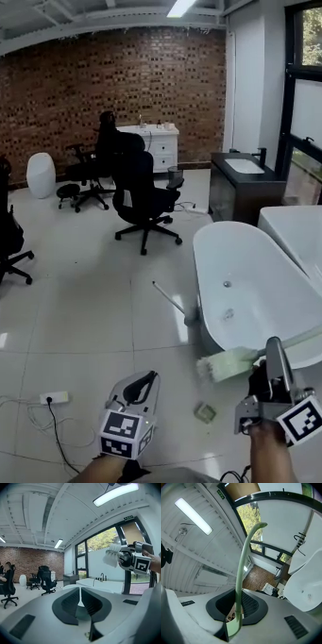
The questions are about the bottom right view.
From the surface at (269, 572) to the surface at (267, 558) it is 2.6 m.
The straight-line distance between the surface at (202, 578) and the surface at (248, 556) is 5.2 m.
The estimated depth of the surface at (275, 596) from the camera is 2.0 m.
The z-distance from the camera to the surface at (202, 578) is 2.2 m.
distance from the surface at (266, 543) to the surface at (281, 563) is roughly 2.2 m
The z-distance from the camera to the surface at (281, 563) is 3.6 m.
